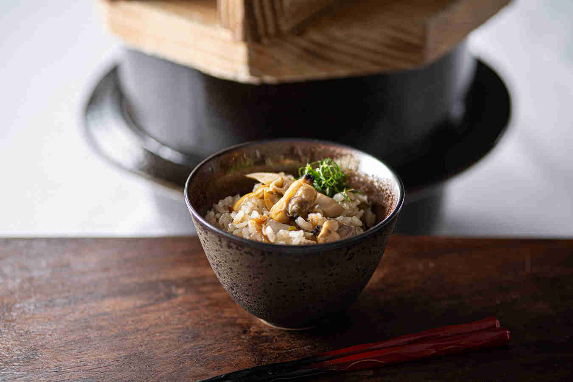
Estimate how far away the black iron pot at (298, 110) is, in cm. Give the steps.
Opposite edges: (121, 88), (470, 83)
Real size ≈ 23.7 cm
Apparent size = √((470 - 121)² + (88 - 83)²) = 349 px
Focal length ≈ 1150 px
Distance = focal length × real size / apparent size = 1150 × 23.7 / 349 = 78.1 cm
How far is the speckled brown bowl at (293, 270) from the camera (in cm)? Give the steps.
Opposite edges: (184, 200), (404, 200)
Real size ≈ 10.2 cm
Apparent size = 404 - 184 = 220 px
Distance = focal length × real size / apparent size = 1150 × 10.2 / 220 = 53.3 cm
